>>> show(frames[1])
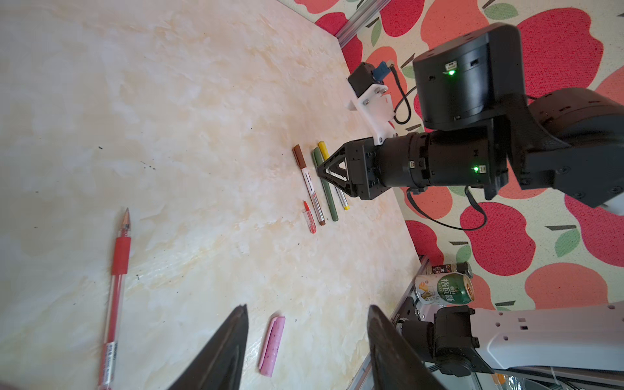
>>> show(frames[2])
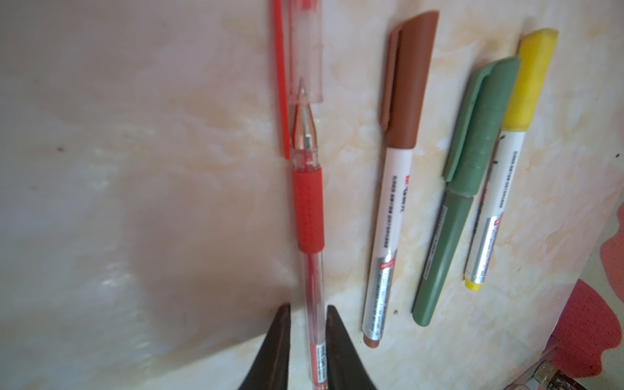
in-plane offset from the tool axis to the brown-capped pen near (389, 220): 36 millimeters right; 35 millimeters up
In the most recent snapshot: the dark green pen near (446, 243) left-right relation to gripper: Right
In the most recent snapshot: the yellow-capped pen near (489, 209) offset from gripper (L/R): 110 millimeters right
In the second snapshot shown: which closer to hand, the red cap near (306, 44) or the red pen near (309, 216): The red pen
